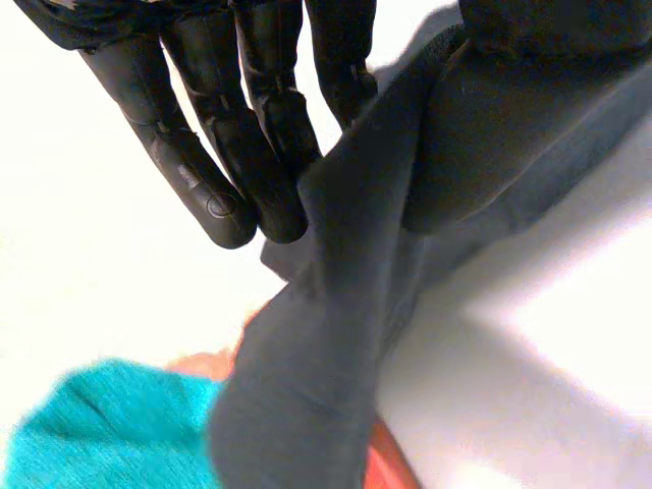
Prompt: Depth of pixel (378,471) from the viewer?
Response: ~9.0 in

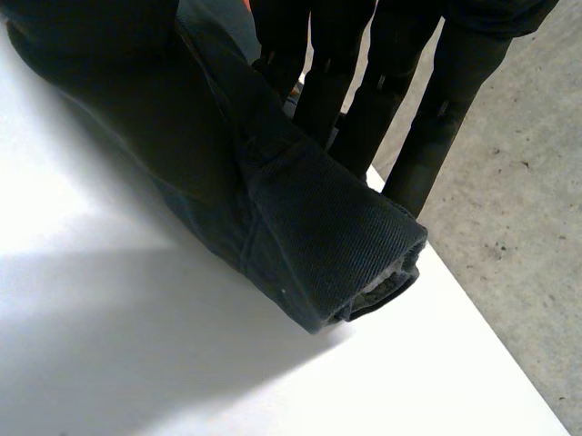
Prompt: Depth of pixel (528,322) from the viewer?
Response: ~19.2 in

